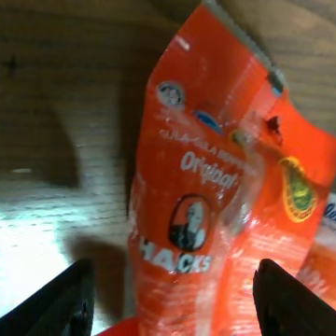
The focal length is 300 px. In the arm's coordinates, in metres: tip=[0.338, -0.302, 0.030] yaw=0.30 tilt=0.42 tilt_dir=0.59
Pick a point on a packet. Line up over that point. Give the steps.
Packet: pixel (208, 186)
Going straight down, the gripper lands at: (169, 275)
Gap right in the picture: about 0.014 m
Gap up in the picture: about 0.027 m
Picture right, in the arm's axes = (cos(yaw), sin(yaw)) = (cos(0.30), sin(0.30)) = (0.955, 0.296)
Picture up, in the arm's axes = (-sin(yaw), cos(yaw)) = (-0.296, 0.955)
Move = gap right * picture right + gap up * picture up = 0.014 * (0.955, 0.296) + 0.027 * (-0.296, 0.955) = (0.005, 0.030) m
New position = tip + move = (0.338, -0.302) + (0.005, 0.030) = (0.343, -0.272) m
Distance to move = sqrt(0.005^2 + 0.030^2) = 0.030 m
Lined up already (within 0.02 m)? 0.030 >= 0.02, so no
